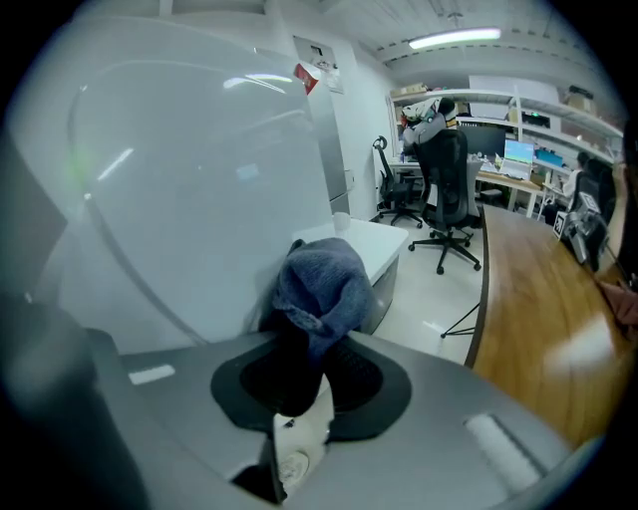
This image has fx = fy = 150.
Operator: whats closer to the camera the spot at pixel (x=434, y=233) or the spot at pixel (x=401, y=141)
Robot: The spot at pixel (x=434, y=233)
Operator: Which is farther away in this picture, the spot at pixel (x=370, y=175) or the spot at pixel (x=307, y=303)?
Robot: The spot at pixel (x=370, y=175)
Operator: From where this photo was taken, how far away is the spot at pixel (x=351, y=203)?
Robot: About 155cm
